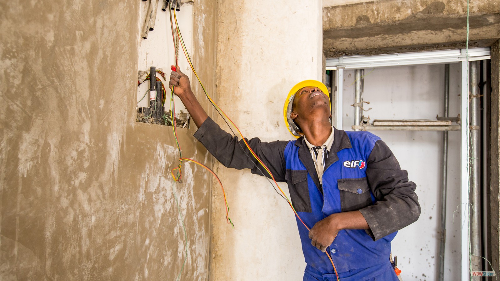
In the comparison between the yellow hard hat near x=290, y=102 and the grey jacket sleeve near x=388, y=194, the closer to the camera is the grey jacket sleeve.
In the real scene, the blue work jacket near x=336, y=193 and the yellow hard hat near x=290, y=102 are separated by 49 cm, point to point.
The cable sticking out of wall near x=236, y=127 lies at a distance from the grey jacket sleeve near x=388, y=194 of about 77 cm.
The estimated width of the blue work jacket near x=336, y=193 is 59 cm.
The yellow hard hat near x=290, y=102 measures 21 cm across.
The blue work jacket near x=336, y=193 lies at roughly 135 cm from the camera.
